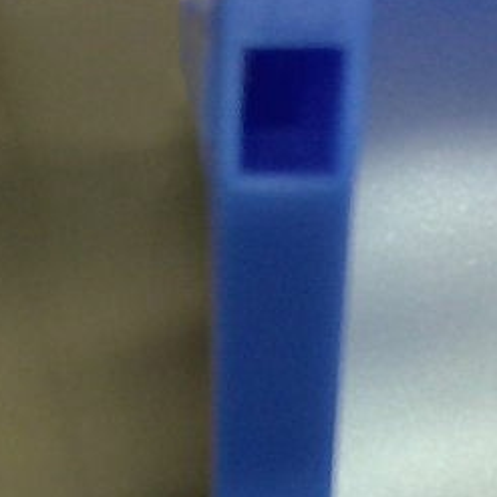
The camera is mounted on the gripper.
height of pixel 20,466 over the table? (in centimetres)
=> 0.0
